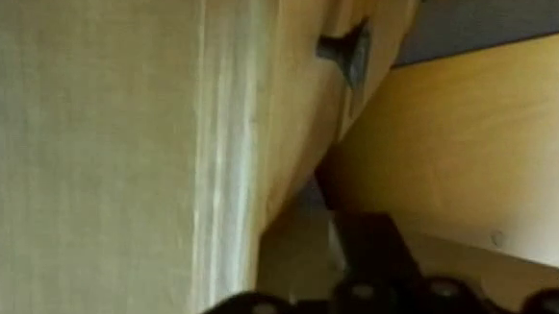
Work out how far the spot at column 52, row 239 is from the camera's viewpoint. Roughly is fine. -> 10in.
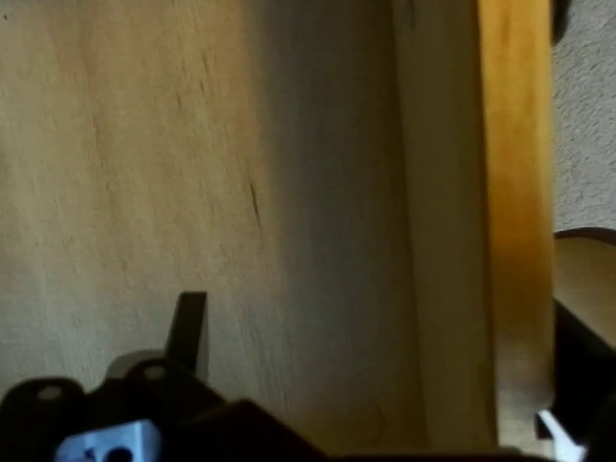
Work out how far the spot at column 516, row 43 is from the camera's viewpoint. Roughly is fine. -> 5in.
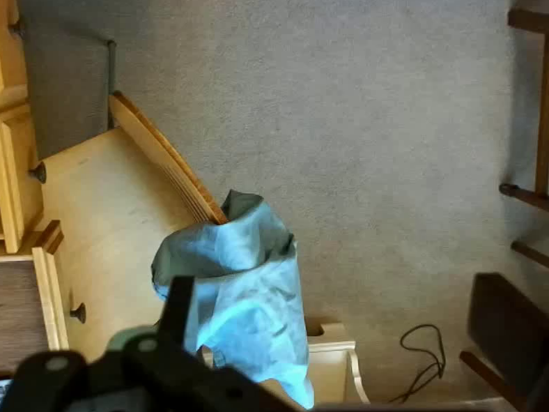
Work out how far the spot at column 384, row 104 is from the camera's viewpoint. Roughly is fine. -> 56in.
